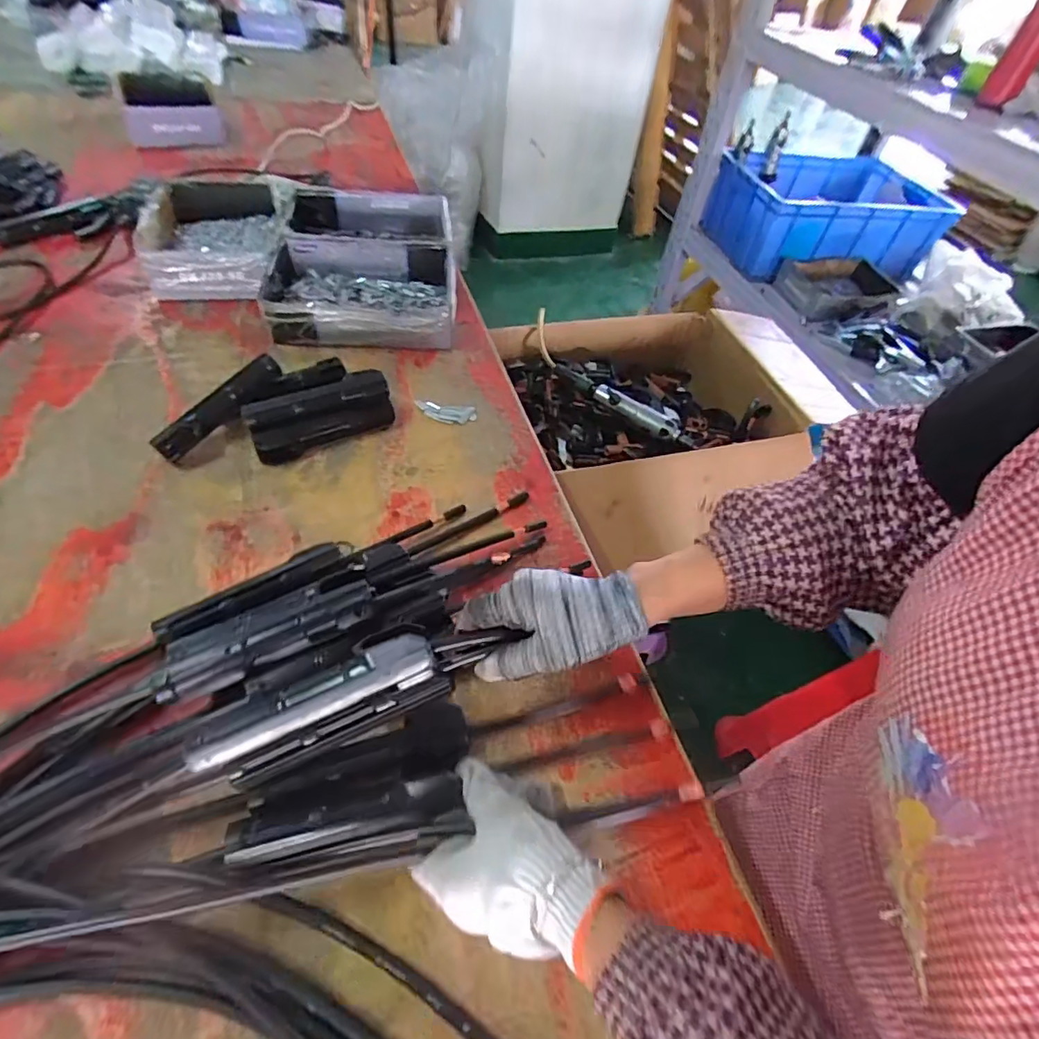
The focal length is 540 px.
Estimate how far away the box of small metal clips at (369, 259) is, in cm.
82.1
